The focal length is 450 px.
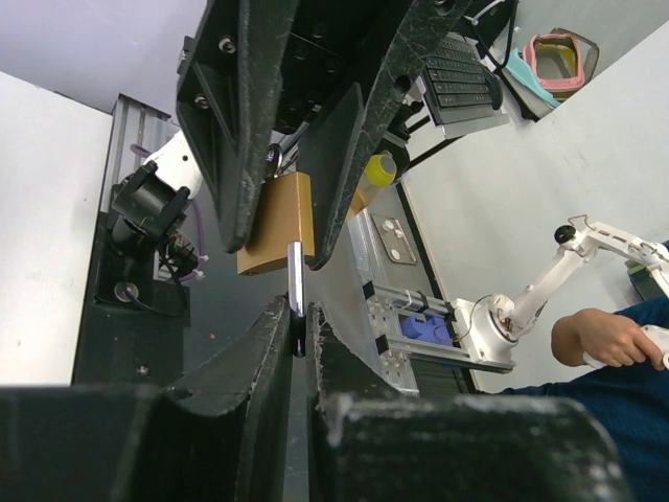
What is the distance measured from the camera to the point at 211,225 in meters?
0.74

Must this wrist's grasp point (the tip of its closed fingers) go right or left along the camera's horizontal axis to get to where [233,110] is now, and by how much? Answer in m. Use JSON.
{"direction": "left", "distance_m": 0.027}

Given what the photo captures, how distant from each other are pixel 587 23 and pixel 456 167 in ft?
3.19

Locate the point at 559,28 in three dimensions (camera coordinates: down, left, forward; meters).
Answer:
(-1.204, -1.220, 2.499)

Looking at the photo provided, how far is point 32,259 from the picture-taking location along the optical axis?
1.714 feet

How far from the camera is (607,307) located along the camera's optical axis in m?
1.94

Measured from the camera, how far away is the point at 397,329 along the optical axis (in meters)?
0.90

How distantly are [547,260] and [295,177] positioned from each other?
90.47 inches

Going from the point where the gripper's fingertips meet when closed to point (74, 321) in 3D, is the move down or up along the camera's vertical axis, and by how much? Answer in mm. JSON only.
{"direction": "down", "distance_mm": 64}

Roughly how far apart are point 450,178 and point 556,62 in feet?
2.71

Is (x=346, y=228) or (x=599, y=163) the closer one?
(x=346, y=228)

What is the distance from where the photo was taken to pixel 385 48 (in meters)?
0.17

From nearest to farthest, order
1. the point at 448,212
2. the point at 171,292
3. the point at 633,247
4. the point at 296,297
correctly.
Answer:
1. the point at 296,297
2. the point at 171,292
3. the point at 633,247
4. the point at 448,212

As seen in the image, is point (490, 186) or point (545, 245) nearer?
point (545, 245)

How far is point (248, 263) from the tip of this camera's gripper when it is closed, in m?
0.03

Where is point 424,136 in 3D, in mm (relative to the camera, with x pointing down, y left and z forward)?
(-533, -419, 2135)

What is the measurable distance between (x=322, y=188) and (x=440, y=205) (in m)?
2.74

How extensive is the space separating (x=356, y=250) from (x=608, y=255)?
1.52 m

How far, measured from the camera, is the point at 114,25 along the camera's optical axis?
0.67 metres

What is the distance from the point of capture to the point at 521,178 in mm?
2431

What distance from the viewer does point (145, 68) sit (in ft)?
2.42

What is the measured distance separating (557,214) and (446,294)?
0.73 metres

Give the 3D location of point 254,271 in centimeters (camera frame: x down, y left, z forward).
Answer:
(0.8, 3.0, 16.9)

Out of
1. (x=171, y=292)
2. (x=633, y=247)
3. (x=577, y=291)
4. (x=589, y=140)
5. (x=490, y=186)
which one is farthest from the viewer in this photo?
(x=490, y=186)

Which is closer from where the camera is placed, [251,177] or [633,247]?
[251,177]

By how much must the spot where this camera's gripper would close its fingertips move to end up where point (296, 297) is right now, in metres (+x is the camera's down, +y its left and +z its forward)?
(-0.004, 0.000, -0.010)

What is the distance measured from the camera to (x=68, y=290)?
0.53 m
